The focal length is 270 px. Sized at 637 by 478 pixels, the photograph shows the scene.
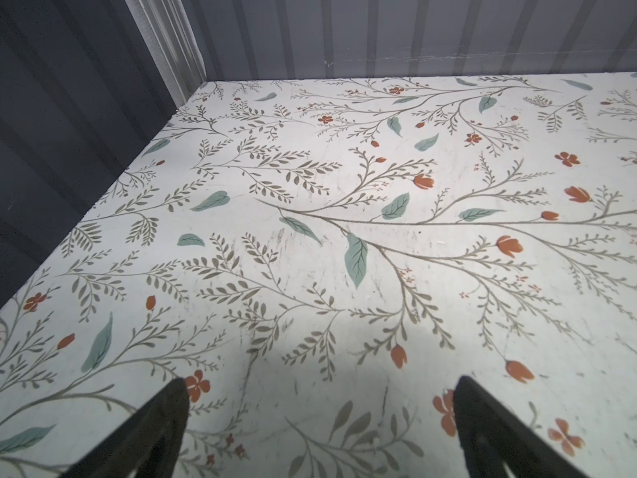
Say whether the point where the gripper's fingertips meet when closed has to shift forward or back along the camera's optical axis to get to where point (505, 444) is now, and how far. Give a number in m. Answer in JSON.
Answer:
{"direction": "back", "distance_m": 0.025}

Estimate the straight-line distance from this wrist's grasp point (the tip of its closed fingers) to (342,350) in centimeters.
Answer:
5.3

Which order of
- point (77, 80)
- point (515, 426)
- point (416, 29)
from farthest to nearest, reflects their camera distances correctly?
point (416, 29) → point (77, 80) → point (515, 426)

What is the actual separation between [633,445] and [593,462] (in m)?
0.019

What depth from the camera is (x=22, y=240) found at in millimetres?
234

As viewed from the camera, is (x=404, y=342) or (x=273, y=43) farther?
(x=273, y=43)

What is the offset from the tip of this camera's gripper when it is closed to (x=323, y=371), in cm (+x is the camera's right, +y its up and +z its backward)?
(0.3, -1.3, -4.6)

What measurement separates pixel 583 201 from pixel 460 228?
3.58 inches

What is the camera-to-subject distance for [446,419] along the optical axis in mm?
123

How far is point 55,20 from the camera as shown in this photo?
0.251m

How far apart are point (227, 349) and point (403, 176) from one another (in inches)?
6.91

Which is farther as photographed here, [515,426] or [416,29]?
[416,29]

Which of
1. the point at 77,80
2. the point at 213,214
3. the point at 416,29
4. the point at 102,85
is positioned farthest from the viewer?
the point at 416,29

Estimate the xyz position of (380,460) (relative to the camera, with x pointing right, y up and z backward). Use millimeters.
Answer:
(27, -90, -116)

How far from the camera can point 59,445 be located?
0.434 feet

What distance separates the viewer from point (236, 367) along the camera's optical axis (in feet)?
0.477

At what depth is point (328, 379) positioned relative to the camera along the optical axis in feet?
0.452

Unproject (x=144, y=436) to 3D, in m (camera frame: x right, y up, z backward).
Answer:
(-0.046, -0.049, -0.072)

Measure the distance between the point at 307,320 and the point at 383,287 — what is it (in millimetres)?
50

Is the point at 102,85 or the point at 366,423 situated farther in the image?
the point at 102,85

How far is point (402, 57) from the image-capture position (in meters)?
0.352

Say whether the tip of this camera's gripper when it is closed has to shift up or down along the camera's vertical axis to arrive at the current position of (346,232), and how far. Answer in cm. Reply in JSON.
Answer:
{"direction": "up", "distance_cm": 5.5}

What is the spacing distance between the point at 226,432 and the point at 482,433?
0.110m

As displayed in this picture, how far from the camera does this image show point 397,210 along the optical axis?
20.0 cm

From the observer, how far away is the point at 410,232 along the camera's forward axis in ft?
0.614

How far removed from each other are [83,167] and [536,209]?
0.411 metres

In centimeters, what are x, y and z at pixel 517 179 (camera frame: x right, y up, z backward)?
(15.4, 4.3, -20.6)
